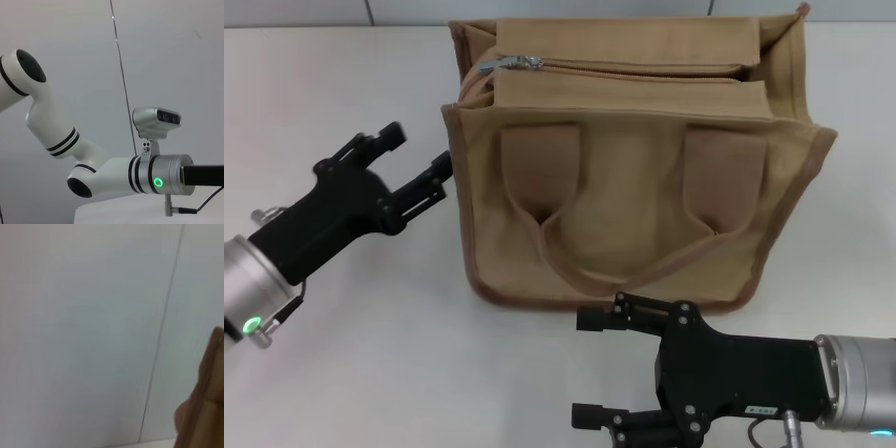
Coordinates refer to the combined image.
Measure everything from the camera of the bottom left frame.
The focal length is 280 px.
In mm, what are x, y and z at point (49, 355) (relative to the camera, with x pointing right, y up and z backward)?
(-94, -29, -427)

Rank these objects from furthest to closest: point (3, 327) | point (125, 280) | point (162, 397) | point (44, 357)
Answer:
point (162, 397), point (125, 280), point (44, 357), point (3, 327)

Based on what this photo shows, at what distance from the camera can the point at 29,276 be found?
1.289ft

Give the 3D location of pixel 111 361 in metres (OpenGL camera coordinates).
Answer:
(-0.001, -0.045, -0.506)

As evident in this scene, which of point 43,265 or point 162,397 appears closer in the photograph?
point 43,265

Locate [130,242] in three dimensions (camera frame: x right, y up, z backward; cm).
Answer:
(3.2, 16.3, -50.0)

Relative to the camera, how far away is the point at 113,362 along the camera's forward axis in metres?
0.509

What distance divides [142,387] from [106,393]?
91 millimetres

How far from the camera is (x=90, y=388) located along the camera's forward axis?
19.04 inches

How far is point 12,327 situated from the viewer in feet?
1.271

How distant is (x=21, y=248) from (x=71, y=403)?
0.245m

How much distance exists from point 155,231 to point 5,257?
291 mm

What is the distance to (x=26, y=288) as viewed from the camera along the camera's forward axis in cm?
39.3

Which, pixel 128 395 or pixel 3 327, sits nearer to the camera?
pixel 3 327

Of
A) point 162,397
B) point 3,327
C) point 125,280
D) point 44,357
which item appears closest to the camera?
point 3,327

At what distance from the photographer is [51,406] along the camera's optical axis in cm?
44.2

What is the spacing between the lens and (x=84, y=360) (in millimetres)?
468

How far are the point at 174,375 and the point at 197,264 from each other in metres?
0.251

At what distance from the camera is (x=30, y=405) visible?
0.420 m

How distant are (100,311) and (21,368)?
6.20 inches

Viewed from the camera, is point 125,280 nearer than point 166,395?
Yes

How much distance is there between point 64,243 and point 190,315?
1.124 feet

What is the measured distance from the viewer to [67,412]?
46.2 cm
